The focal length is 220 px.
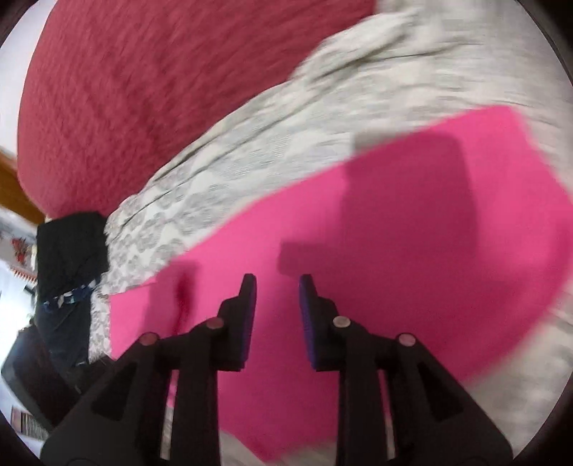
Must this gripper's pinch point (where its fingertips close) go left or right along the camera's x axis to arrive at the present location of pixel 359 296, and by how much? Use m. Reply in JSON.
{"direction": "right", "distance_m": 0.050}

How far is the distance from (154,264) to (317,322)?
0.931 feet

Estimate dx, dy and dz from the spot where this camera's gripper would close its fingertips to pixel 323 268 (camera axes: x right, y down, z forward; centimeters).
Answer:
(2.9, -0.9, 1.2)

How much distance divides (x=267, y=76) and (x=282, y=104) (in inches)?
2.10

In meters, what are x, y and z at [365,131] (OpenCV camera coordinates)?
(0.084, -0.091, 0.183)

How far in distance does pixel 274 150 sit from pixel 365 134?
10.0cm

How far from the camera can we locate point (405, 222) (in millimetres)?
120

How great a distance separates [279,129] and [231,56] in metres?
0.120

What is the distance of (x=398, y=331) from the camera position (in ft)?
0.344

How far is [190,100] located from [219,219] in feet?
0.604

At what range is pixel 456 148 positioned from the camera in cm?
10.9

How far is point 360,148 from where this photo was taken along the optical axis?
180mm

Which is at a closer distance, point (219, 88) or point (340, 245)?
point (340, 245)

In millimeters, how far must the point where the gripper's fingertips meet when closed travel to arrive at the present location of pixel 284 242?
41

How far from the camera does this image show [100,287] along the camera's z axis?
0.458 m

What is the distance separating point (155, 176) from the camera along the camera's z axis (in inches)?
14.56

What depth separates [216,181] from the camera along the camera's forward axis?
260 millimetres

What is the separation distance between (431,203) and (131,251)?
0.440m

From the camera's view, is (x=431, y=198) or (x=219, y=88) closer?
(x=431, y=198)

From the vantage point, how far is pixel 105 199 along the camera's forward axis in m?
0.437

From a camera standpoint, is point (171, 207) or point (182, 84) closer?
point (182, 84)

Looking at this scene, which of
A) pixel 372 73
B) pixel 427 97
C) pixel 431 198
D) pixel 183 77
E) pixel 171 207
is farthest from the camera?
pixel 171 207

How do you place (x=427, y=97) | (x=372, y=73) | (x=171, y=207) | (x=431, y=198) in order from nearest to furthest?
(x=431, y=198)
(x=427, y=97)
(x=372, y=73)
(x=171, y=207)

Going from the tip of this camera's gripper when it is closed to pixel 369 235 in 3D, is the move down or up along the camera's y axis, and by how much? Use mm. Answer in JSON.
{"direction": "up", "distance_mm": 31}

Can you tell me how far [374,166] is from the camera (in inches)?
5.54

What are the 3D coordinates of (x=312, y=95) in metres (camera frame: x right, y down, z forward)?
(0.040, -0.151, 0.219)

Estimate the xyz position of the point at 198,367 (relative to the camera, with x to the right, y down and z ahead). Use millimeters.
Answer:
(-25, 45, 57)
